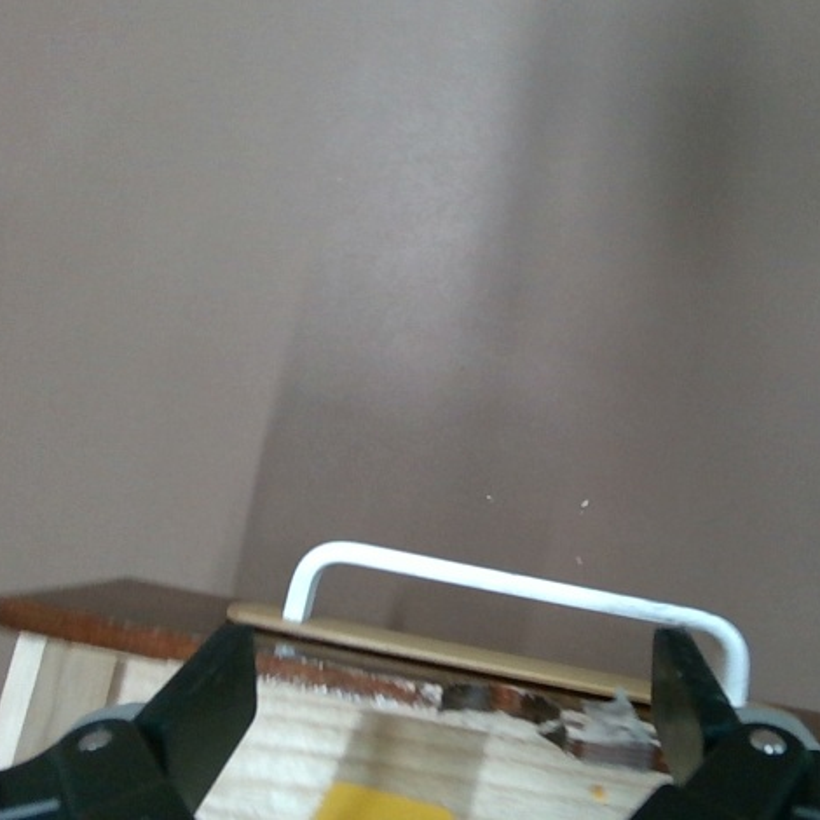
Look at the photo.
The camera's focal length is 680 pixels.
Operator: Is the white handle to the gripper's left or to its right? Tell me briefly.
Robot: Right, as far as I can tell.
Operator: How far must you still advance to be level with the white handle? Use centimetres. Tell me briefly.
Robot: 11.4 cm in the pointing direction.
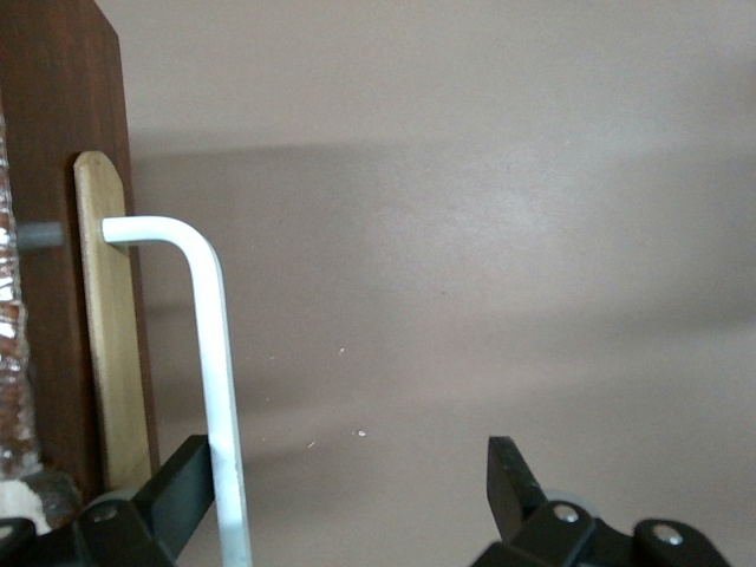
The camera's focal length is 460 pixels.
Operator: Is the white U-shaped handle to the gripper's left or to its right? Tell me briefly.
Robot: Left, as far as I can tell.
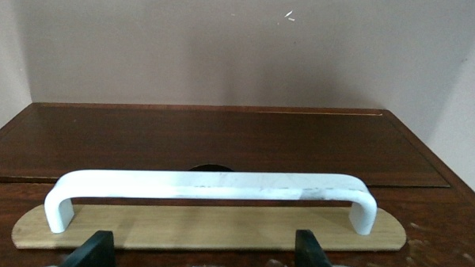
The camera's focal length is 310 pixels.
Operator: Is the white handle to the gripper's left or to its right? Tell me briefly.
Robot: Left, as far as I can tell.
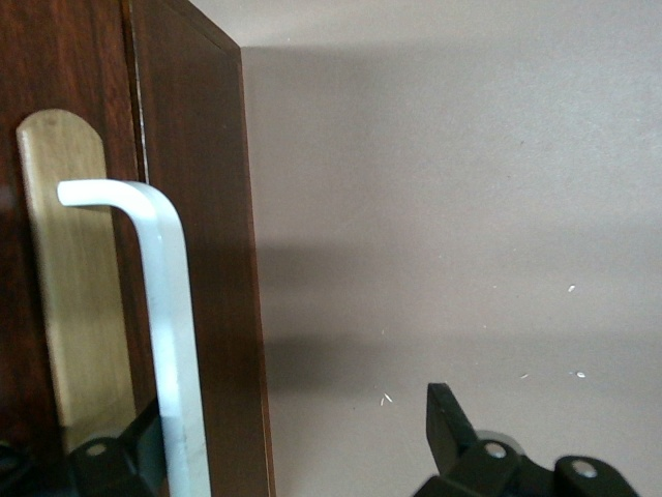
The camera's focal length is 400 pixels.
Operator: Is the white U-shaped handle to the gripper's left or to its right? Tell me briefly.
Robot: Left, as far as I can tell.
